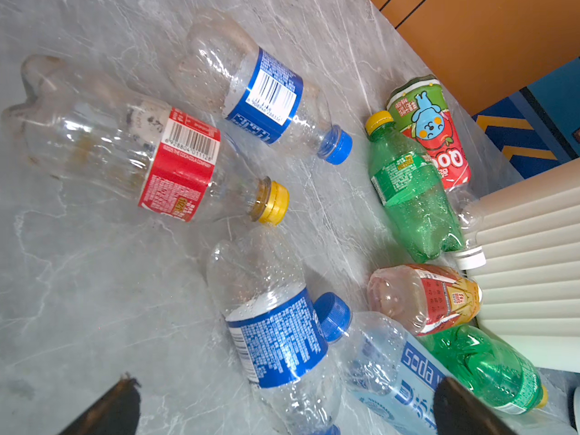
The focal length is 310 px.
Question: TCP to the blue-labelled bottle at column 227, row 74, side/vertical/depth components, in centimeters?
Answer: left: 3.9 centimeters; up: 7.7 centimeters; forward: 17.1 centimeters

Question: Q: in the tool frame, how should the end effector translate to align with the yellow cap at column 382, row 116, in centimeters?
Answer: right: 10.9 centimeters; up: 3.2 centimeters

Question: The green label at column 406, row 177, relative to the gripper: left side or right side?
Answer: right

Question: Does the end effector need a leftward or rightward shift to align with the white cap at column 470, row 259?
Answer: right

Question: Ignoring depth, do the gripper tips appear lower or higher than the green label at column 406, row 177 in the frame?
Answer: lower

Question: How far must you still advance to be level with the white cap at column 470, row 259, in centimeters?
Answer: 22.5 centimeters

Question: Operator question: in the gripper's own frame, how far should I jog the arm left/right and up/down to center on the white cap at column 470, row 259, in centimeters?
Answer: right: 20.8 centimeters; down: 10.1 centimeters

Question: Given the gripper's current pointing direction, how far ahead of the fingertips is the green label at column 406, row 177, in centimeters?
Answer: 22.7 centimeters

